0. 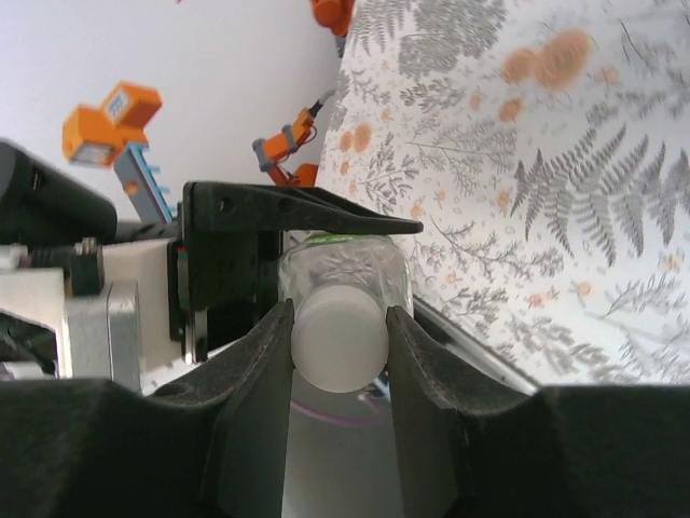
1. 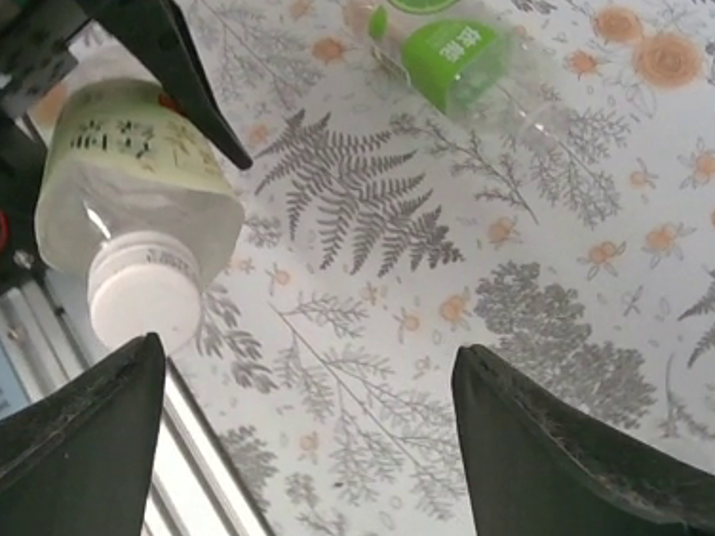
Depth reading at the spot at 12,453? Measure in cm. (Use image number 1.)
9
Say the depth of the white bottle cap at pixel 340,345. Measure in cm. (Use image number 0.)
14
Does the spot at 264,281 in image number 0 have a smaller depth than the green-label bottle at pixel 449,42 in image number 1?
Yep.
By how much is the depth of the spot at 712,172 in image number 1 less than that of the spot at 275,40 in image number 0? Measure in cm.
17
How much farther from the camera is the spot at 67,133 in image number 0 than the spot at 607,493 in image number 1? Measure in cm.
47
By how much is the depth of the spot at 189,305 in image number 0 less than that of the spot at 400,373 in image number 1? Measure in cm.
26
